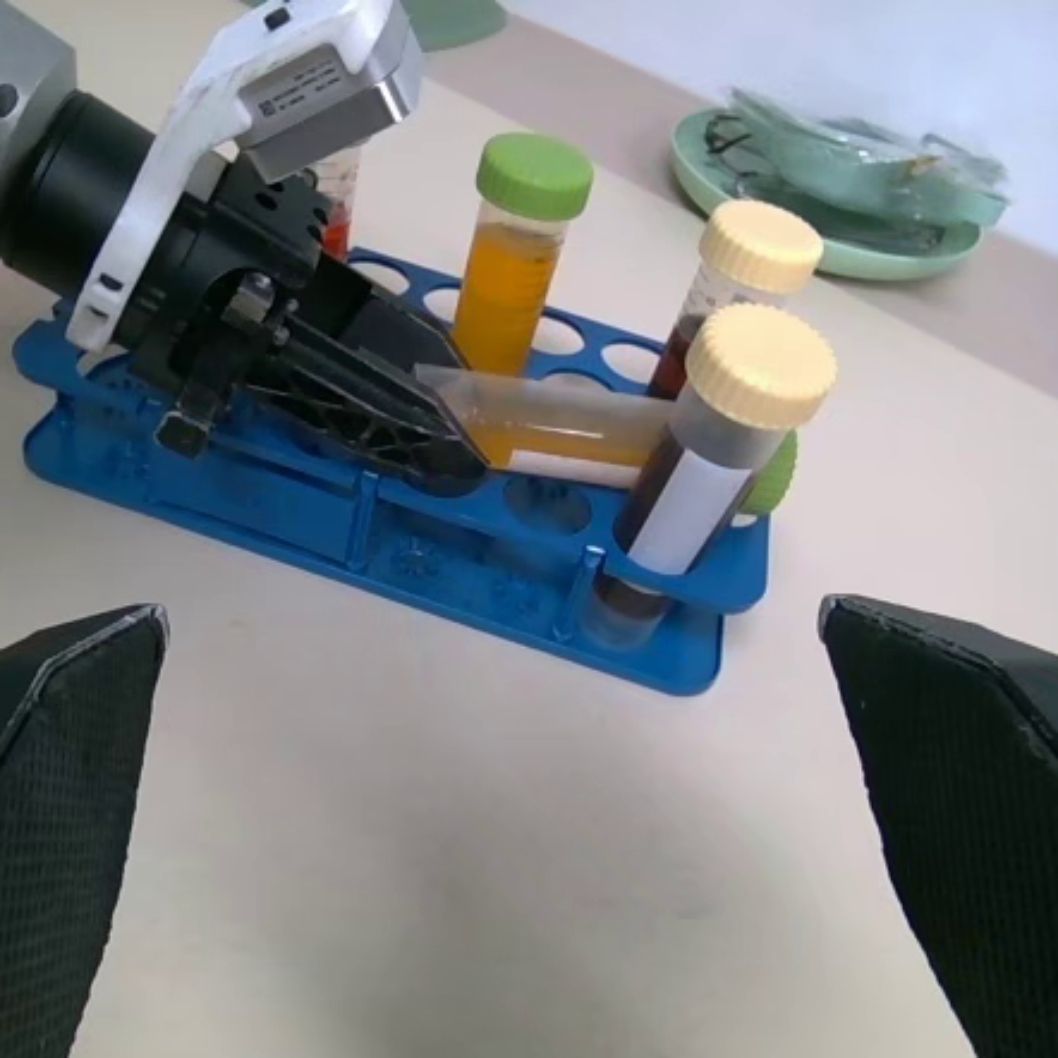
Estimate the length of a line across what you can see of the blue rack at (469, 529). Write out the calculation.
Actual span ≈ 23.5 cm
Edges: (55, 403), (737, 612)
Span in pixels = sqrt((737 - 55)^2 + (612 - 403)^2) = 713 px
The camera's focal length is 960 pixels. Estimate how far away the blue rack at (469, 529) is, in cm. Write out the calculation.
Distance = focal length * actual span / span in pixels = 960 * 23.5 / 713 = 31.6 cm
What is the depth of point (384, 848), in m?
0.25
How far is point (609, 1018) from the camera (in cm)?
22.9
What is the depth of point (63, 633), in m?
0.08
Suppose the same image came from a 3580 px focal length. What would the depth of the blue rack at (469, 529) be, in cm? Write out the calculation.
Distance = focal length * actual span / span in pixels = 3580 * 23.5 / 713 = 118.0 cm
